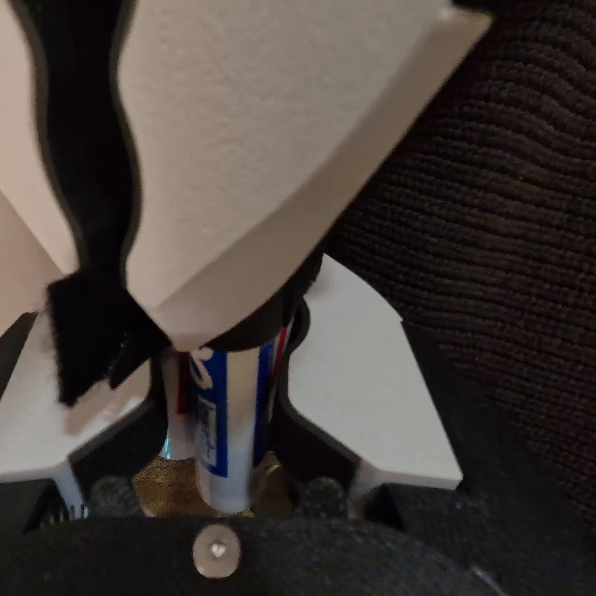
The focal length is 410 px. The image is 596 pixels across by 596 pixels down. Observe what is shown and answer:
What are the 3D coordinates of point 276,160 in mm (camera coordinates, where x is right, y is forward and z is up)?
(-2, 33, 12)

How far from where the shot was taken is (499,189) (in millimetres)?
143

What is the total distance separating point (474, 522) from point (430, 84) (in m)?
0.059

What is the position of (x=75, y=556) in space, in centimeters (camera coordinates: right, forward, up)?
(-2.7, 4.7, -3.1)

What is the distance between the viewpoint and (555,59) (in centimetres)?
13.8

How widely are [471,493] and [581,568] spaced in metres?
0.013

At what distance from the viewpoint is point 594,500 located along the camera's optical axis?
0.491ft

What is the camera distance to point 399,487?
0.067 m

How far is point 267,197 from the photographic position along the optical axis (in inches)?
1.41

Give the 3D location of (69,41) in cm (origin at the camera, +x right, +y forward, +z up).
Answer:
(-2.4, 3.7, 2.7)

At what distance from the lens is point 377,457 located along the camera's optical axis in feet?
0.229

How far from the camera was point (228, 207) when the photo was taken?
37 millimetres

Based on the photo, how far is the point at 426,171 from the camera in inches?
5.79

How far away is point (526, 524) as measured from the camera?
0.065 metres
